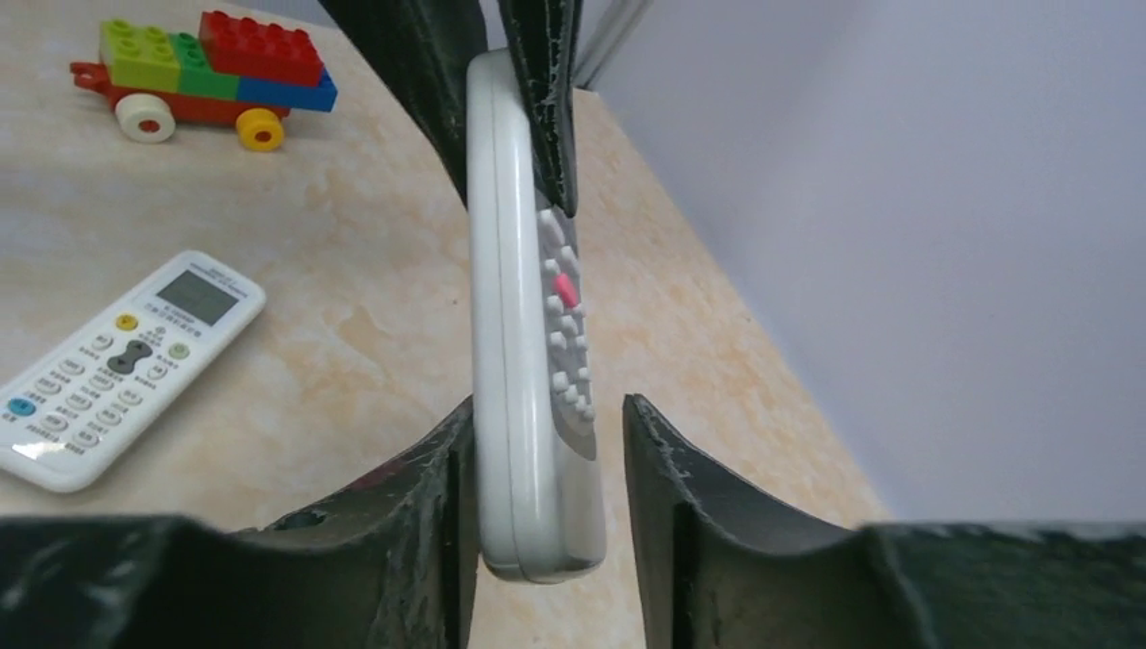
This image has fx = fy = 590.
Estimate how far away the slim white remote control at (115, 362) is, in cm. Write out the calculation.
Real size ≈ 5.1 cm
Edges: (81, 328), (163, 410)
Size in pixels = √((163 - 81)² + (410 - 328)²) = 116 px
Depth = focal length · real size / size in pixels = 590 · 5.1 / 116 = 25.9 cm
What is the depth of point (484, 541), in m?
0.11
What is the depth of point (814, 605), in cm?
4.0
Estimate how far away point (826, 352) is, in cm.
64.6
